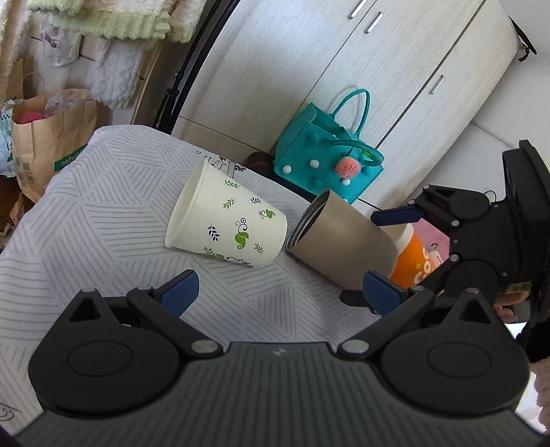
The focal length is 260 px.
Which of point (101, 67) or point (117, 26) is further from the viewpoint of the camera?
point (101, 67)

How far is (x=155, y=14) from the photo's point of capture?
336 millimetres

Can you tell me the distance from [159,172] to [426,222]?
3.170 ft

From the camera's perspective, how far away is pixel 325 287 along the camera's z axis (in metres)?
0.26

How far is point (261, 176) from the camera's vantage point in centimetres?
33.5

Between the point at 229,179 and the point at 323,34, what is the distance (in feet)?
2.29

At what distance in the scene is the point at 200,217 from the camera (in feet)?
0.52

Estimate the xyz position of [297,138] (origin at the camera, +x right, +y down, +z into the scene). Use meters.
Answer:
(0.052, -0.196, 0.659)

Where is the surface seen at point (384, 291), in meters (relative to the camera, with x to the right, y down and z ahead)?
(0.051, 0.038, 0.113)

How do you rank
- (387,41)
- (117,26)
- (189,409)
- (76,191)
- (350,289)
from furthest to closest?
1. (387,41)
2. (117,26)
3. (350,289)
4. (76,191)
5. (189,409)

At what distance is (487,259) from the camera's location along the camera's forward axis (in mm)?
140

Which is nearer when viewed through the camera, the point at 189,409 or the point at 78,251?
the point at 189,409

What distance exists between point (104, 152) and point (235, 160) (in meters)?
0.68

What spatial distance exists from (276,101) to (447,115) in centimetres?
71.8

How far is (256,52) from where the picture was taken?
646 millimetres

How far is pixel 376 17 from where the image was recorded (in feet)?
1.93

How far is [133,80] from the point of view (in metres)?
0.65

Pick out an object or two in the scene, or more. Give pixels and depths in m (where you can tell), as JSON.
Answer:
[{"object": "striped tablecloth", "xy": [86, 213], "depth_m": 0.153}, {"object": "orange cup", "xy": [416, 258], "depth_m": 0.287}, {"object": "tan metal tumbler", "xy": [344, 237], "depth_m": 0.223}, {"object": "teal felt bag", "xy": [330, 155], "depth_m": 0.683}, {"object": "paper bag", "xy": [48, 138]}, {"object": "white cabinet", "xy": [378, 69], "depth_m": 0.712}]
